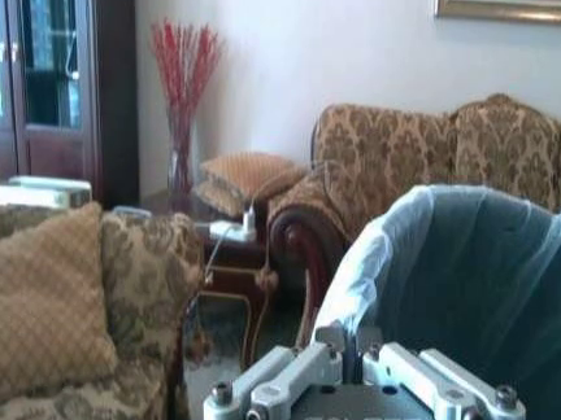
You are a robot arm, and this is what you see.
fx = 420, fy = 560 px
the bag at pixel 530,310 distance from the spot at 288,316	1.7 meters.
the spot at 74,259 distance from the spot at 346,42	1.8 meters.
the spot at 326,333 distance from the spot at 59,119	2.6 meters.
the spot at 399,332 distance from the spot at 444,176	2.0 meters.
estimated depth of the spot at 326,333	0.2 meters.
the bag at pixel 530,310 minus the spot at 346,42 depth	-2.2 meters.
